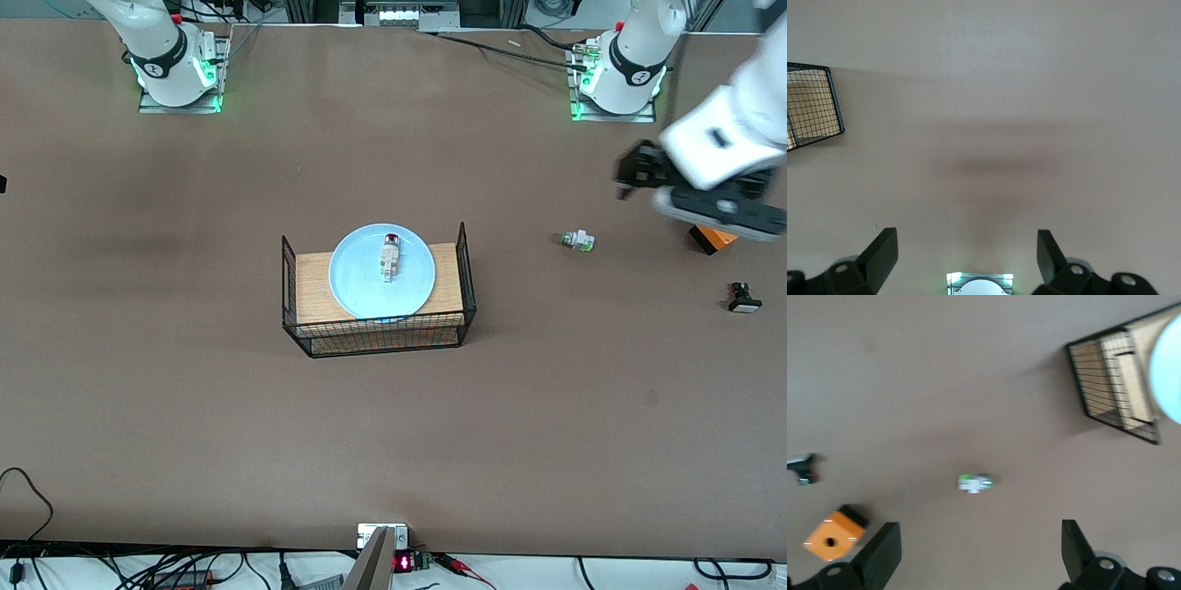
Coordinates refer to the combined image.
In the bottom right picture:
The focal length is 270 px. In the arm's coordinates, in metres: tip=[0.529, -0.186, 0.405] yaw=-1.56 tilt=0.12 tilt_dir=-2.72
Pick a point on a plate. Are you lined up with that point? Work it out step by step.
Plate: at (1177, 358)
Spot straight below the gripper: (985, 414)
Error right in the image ≈ 0.290 m
Error up in the image ≈ 0.106 m
Image right, in the arm's axes = (cos(yaw), sin(yaw)) = (cos(-1.56), sin(-1.56)) = (0.011, -1.000)
Image up, in the arm's axes = (-sin(yaw), cos(yaw)) = (1.000, 0.011)
Move = error right × image right + error up × image up = 0.290 × (0.011, -1.000) + 0.106 × (1.000, 0.011) = (0.109, -0.289) m
Goal = tip + move = (0.529, -0.186) + (0.109, -0.289) = (0.638, -0.475) m
Distance to move = √(0.109² + (-0.289)²) = 0.309 m
Lined up (within 0.02 m)? 0.309 ≥ 0.02, so no
